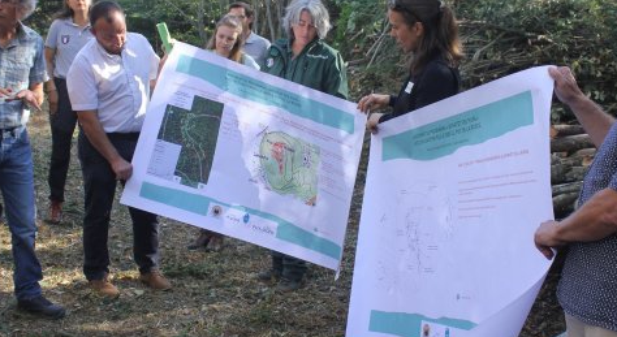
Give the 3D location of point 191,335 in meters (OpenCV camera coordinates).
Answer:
(-0.73, 1.04, 4.44)

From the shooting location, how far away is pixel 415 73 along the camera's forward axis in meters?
3.65

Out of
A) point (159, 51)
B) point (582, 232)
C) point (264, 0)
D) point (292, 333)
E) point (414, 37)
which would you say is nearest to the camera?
point (582, 232)

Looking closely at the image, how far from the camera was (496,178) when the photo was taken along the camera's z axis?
2847 mm

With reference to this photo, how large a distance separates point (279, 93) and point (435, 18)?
103cm

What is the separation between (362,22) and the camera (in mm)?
10332

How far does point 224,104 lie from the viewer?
4.17 m

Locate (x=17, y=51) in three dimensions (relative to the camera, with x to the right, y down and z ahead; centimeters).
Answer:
(-182, -73, 440)

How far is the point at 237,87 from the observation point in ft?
13.7

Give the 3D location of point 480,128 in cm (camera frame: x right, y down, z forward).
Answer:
(73, -17, 297)

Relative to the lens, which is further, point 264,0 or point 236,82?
point 264,0

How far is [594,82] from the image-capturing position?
705 cm

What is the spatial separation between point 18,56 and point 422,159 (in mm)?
2660

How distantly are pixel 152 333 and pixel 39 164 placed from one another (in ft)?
18.0

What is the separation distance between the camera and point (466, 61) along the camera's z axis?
24.9ft

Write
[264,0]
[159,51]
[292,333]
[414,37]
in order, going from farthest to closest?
[159,51] > [264,0] > [292,333] > [414,37]

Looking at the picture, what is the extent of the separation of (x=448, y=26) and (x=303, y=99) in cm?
96

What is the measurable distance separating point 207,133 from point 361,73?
521cm

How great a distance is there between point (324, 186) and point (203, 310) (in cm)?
138

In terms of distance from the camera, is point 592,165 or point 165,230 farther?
point 165,230

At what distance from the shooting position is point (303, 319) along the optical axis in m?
4.68

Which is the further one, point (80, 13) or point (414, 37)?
point (80, 13)

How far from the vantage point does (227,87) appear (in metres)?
4.19
